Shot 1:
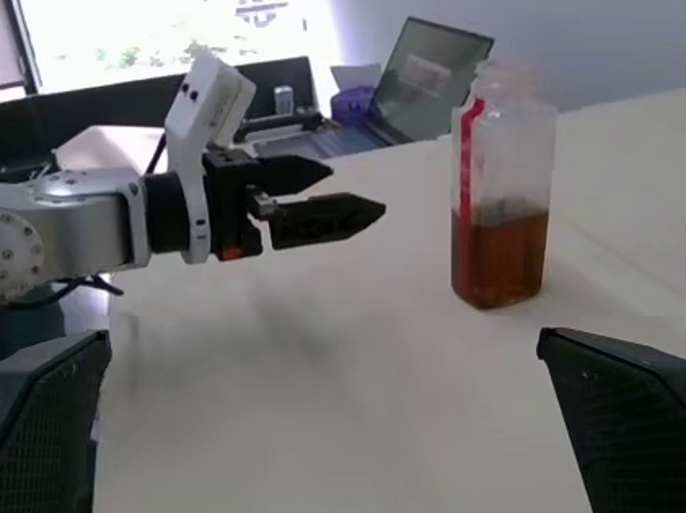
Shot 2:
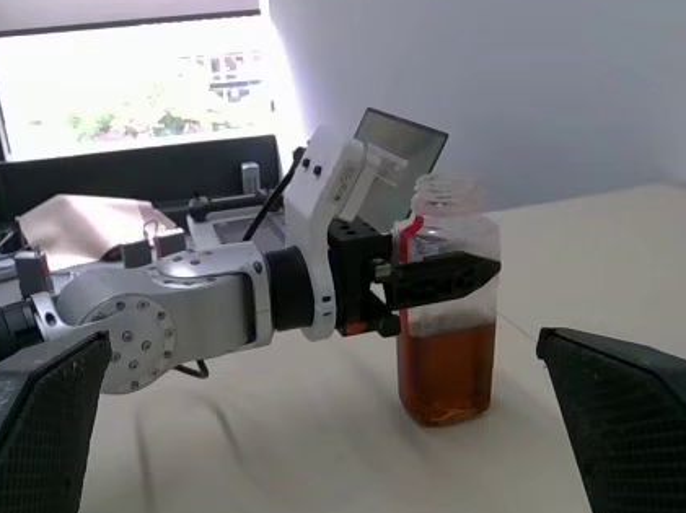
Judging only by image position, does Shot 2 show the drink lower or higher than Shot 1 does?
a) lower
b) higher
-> a) lower
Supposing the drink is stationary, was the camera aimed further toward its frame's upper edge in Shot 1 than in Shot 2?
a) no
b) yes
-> a) no
